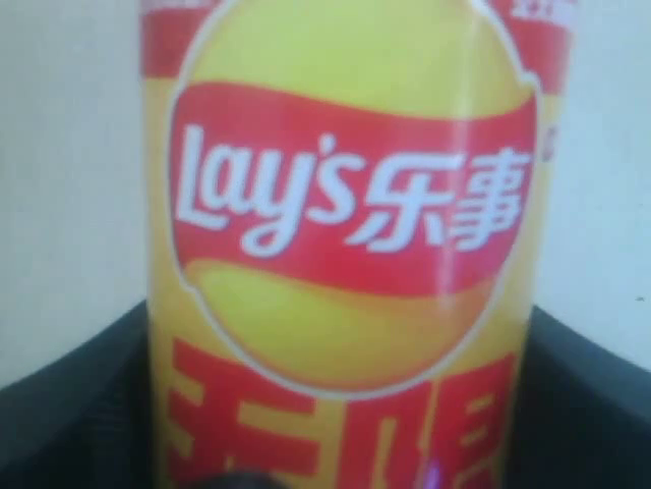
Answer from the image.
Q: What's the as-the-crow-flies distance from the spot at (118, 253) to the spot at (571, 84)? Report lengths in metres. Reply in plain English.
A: I get 0.160 meters.
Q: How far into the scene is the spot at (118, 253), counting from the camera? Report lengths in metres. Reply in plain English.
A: Maybe 0.175 meters.
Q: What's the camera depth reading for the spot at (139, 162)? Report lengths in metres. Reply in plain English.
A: About 0.169 meters from the camera.
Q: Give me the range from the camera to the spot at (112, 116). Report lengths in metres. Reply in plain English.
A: It's about 0.165 meters away.
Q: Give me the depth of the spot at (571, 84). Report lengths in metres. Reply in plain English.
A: Looks like 0.159 meters.
